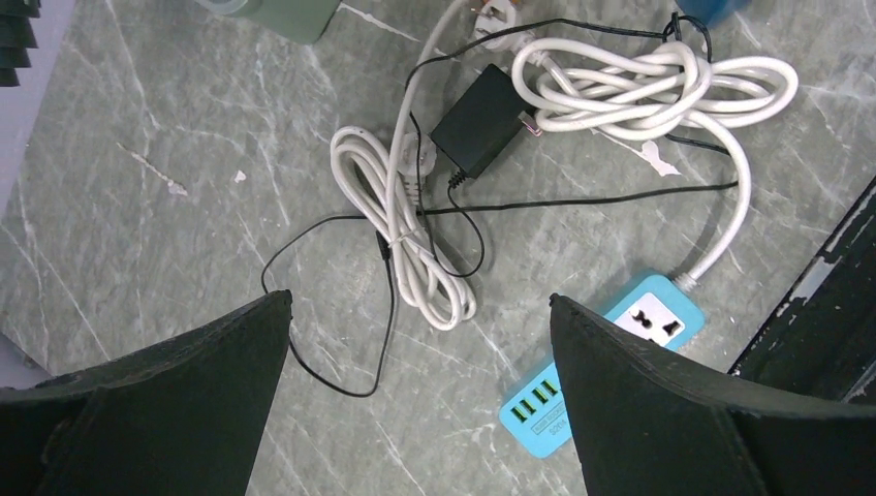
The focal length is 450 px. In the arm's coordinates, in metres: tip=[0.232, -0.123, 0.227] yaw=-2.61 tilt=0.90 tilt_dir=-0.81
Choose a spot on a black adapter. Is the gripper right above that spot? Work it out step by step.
Black adapter: at (475, 129)
Spot straight below the gripper: (505, 269)
Error right in the image ≈ -0.018 m
Error up in the image ≈ 0.104 m
Image right, in the arm's axes = (cos(yaw), sin(yaw)) = (cos(-2.61), sin(-2.61)) = (-0.862, -0.507)
Image up, in the arm's axes = (-sin(yaw), cos(yaw)) = (0.507, -0.862)
Move = error right × image right + error up × image up = -0.018 × (-0.862, -0.507) + 0.104 × (0.507, -0.862) = (0.068, -0.081) m
Goal = tip + move = (0.232, -0.123) + (0.068, -0.081) = (0.300, -0.204) m
Length of the move = √(0.068² + (-0.081)²) = 0.106 m
Lined up (within 0.02 m)? 0.106 ≥ 0.02, so no
